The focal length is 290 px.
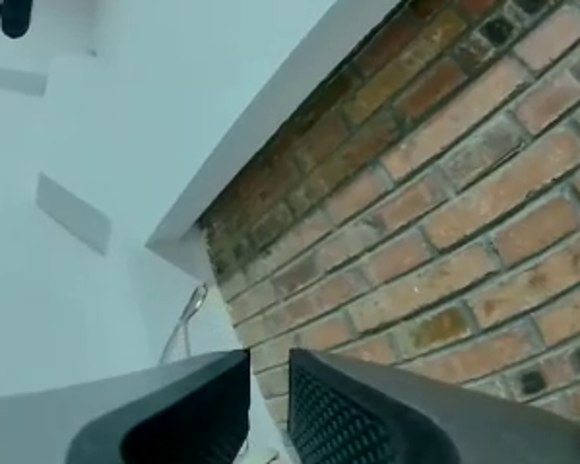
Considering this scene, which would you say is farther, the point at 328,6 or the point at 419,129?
the point at 419,129

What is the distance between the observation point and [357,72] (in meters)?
0.447

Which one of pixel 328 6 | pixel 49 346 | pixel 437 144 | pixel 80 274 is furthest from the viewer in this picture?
pixel 80 274

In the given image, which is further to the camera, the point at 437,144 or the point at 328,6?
the point at 437,144

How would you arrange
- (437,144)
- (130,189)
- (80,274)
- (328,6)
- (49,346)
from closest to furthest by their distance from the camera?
(328,6) < (437,144) < (49,346) < (80,274) < (130,189)

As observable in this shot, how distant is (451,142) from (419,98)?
83 mm

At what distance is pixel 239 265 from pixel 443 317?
0.433m

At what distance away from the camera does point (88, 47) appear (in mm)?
876

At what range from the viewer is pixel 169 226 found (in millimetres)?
623

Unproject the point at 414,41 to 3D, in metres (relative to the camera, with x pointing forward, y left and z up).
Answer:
(0.384, -0.196, 0.291)

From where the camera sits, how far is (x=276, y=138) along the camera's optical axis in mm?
568

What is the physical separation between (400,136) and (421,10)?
0.693 feet

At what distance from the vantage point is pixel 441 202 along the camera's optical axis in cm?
38.0

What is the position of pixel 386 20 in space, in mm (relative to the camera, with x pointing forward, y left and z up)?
(404, -165, 346)

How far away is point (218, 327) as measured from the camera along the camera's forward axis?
26.11 inches

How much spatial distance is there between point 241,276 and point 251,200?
0.174 m

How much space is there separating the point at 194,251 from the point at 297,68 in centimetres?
51.3

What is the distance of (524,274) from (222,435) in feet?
1.271

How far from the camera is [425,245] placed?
396 mm

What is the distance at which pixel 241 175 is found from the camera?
2.098 ft

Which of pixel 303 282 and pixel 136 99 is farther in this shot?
pixel 136 99

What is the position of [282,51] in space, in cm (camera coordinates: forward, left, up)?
(35.3, 0.9, 24.3)

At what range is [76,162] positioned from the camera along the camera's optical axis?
0.681m
